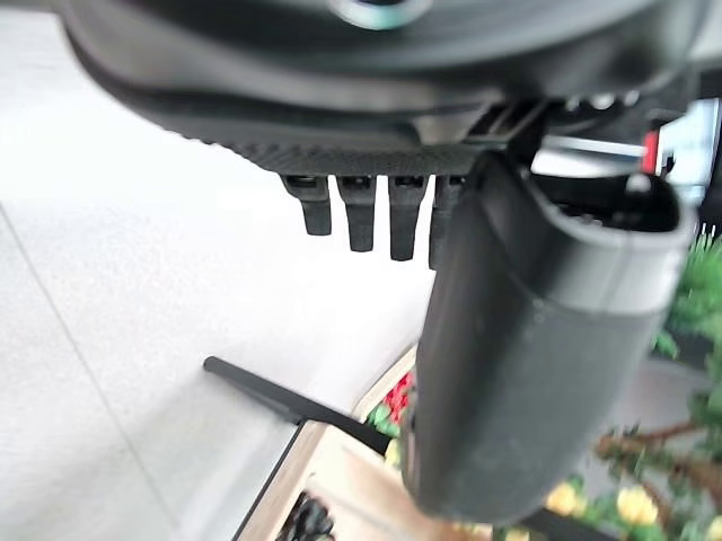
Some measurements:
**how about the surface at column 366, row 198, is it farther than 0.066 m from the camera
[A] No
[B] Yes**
B

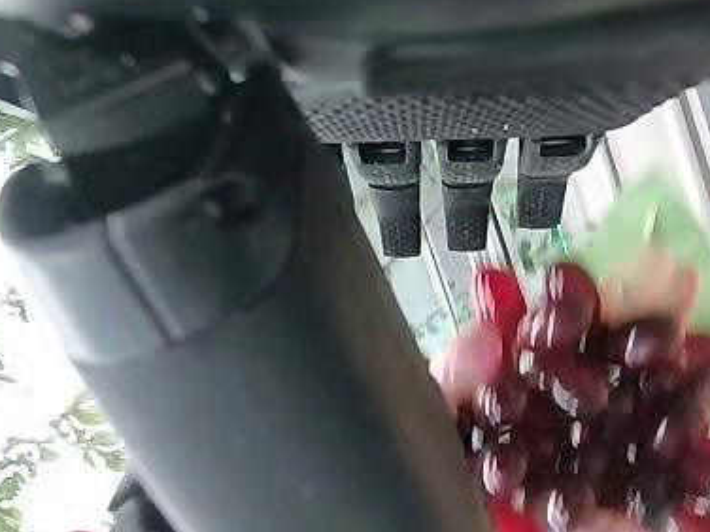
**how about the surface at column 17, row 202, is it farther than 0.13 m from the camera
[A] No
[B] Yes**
A

